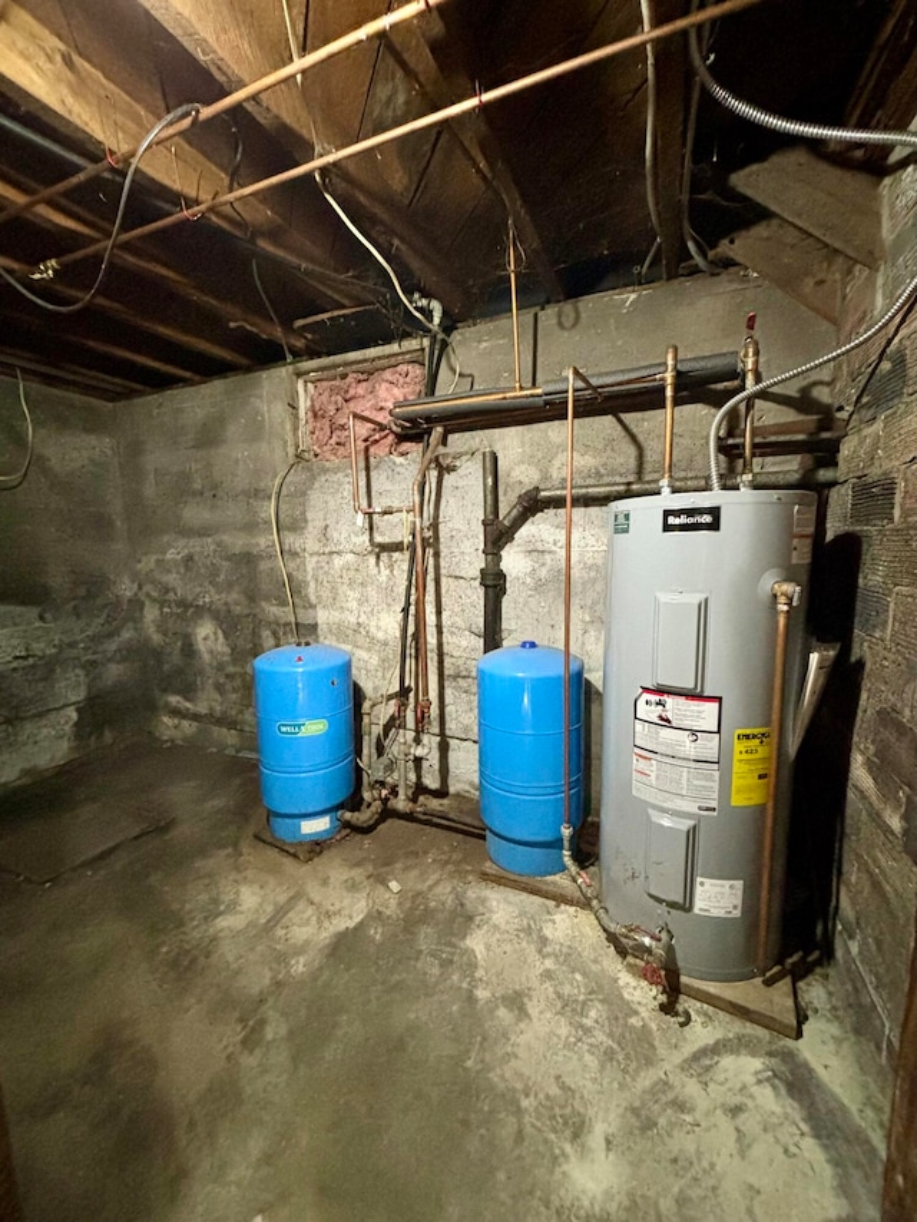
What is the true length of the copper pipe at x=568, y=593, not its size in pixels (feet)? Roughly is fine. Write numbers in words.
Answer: Five feet.
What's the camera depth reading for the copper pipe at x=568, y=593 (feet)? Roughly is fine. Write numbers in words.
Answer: Six feet.
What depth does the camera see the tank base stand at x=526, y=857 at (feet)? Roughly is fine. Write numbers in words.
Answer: Seven feet.
